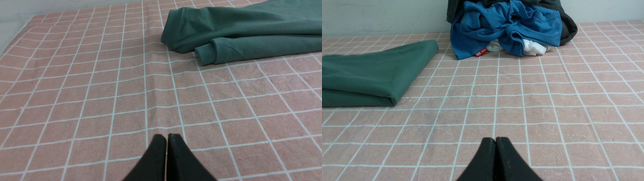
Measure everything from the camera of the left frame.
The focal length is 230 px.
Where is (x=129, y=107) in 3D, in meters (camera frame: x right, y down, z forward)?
(-0.048, 0.021, 0.340)

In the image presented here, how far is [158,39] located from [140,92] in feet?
0.601

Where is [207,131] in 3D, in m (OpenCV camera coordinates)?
(0.058, 0.049, 0.290)

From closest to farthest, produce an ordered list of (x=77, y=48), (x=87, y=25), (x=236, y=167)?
(x=236, y=167) → (x=77, y=48) → (x=87, y=25)

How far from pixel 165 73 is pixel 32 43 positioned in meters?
0.357

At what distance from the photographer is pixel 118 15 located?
0.638 metres

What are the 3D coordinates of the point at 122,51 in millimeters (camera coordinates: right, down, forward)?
(-84, -87, 474)

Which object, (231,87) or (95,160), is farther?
(231,87)

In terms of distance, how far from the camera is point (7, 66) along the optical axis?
46.5cm

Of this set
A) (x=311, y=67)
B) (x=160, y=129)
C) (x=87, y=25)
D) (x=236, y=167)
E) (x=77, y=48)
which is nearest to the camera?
(x=236, y=167)

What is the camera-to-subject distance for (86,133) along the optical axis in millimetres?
306

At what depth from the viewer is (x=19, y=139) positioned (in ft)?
1.013

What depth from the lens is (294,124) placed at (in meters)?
0.286

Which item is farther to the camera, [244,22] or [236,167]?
[244,22]

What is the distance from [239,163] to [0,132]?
1.055 feet

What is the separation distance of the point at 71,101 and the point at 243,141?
0.856 feet

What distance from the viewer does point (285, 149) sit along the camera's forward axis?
0.260m

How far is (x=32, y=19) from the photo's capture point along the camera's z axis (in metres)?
0.678

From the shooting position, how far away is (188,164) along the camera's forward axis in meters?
0.084

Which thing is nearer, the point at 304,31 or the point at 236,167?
the point at 236,167

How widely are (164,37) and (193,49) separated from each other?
6.2 cm

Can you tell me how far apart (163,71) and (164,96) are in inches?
2.70

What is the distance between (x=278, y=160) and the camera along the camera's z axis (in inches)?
9.84
